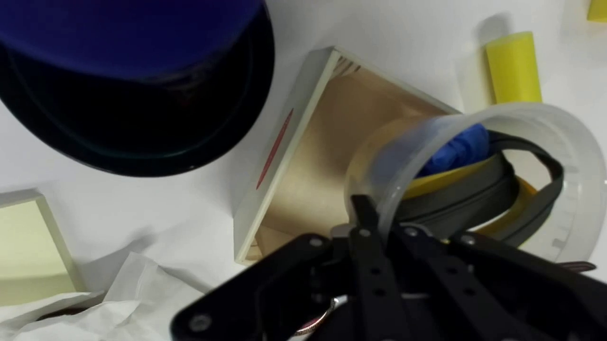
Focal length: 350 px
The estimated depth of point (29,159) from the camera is 21.8 centimetres.
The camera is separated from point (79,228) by 23.7 centimetres.
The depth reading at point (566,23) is 26.7 centimetres.
